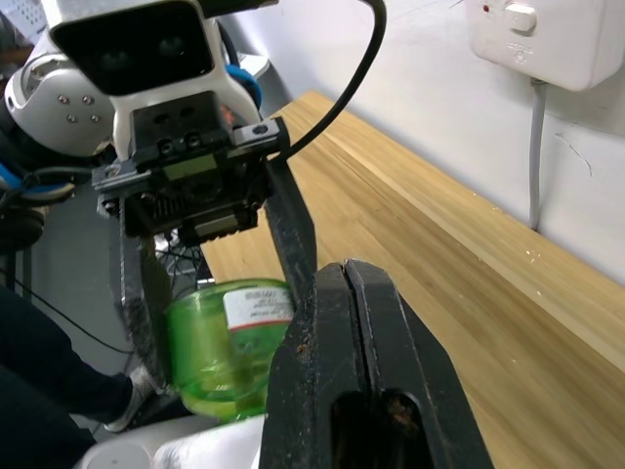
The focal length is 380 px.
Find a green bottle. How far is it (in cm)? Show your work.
Position in the image: (229, 326)
Edges: (227, 282), (240, 419)
Size in the image = √((240 - 227)² + (419 - 282)²) = 138 px
Real size ≈ 4.4 cm
Depth = focal length · real size / size in the image = 380 · 4.4 / 138 = 12.1 cm
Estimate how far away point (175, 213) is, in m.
0.15
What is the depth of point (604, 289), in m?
0.31
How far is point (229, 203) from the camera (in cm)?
16.1
